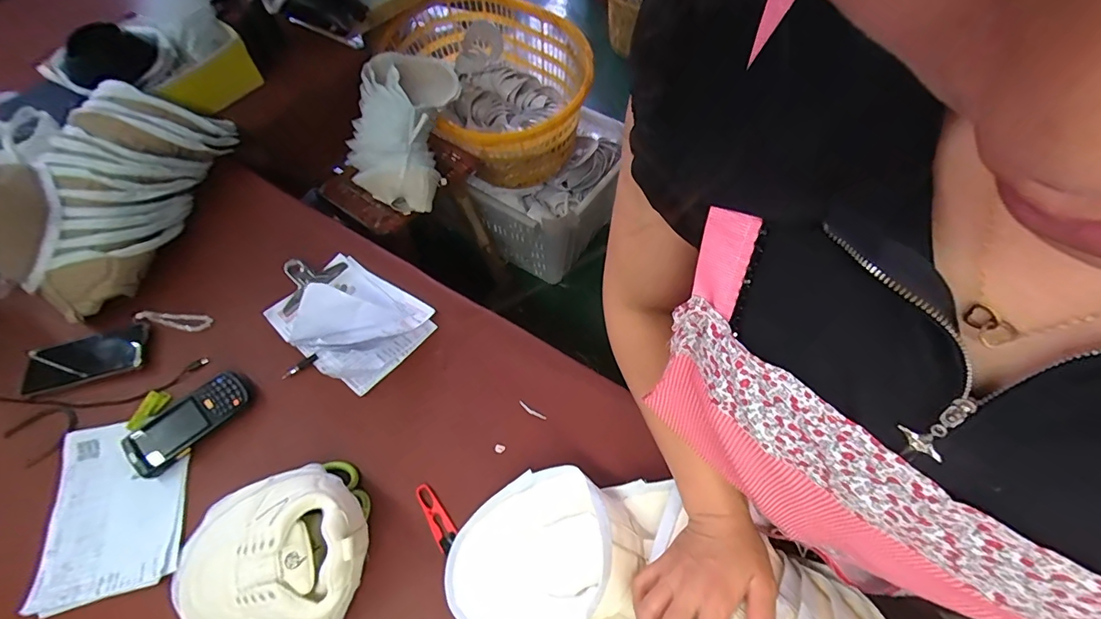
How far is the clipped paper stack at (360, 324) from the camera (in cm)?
69.8
